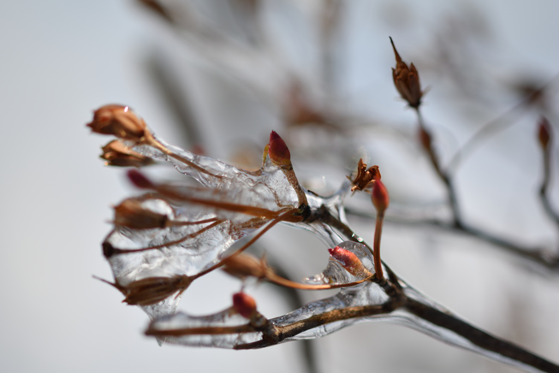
camera range to the reddish brown stem at (308,285) ... 52 millimeters.
the dried flower head at (152,289) depth value ... 48 millimeters.
the red flower bud at (349,261) depth estimate ... 50 millimeters.
measured depth of the spot at (206,250) ... 51 millimeters.
depth to the brown seed capsule at (406,80) ... 64 millimeters.
